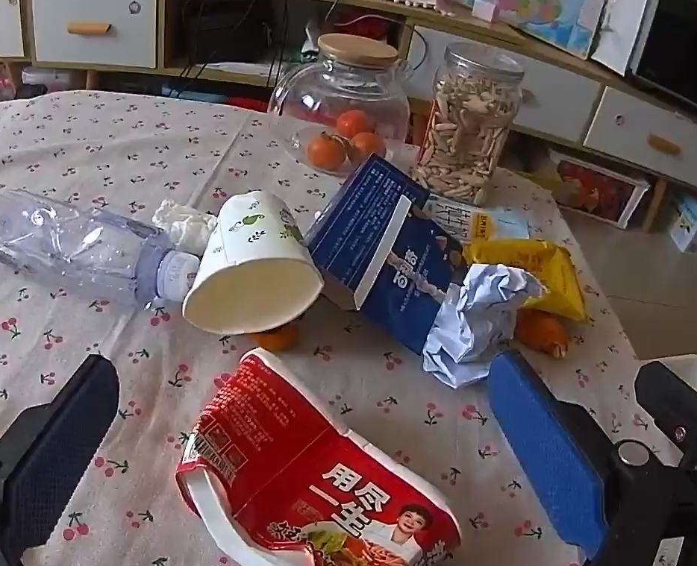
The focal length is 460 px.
The range from the camera to pixel x=595, y=146 is 984 mm.
The range from the camera to pixel x=554, y=441 is 89 mm.
The range from the camera to pixel x=237, y=508 is 167 mm.
The range from the camera to pixel x=578, y=89 is 888 mm.
The range from the camera to pixel x=250, y=121 is 502 mm.
The range from the camera to pixel x=336, y=130 is 435 mm.
